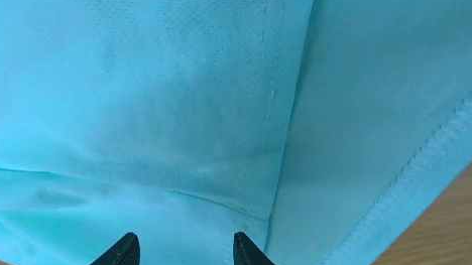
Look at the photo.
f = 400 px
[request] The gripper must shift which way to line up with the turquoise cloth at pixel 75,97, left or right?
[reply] With the gripper as reference, the turquoise cloth at pixel 75,97 sits to the left.
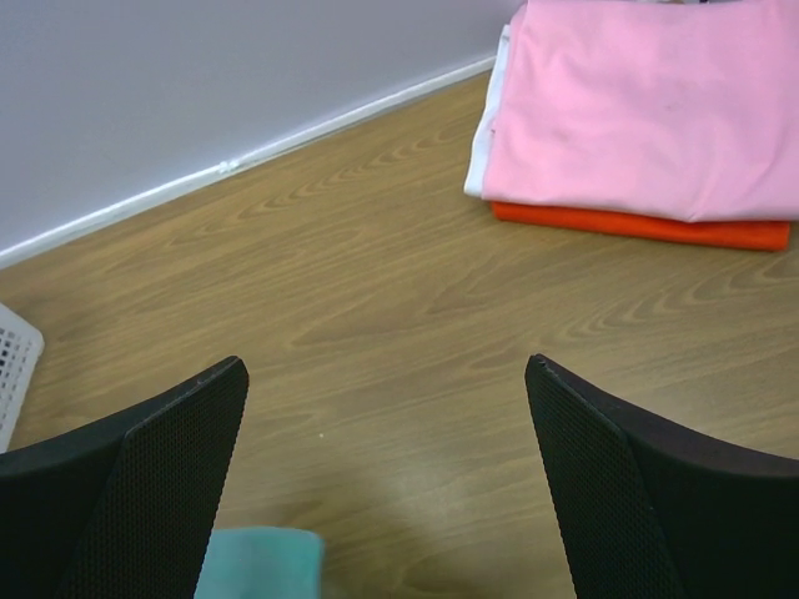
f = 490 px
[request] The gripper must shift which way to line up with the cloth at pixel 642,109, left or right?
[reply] With the gripper as reference, the cloth at pixel 642,109 sits to the right.
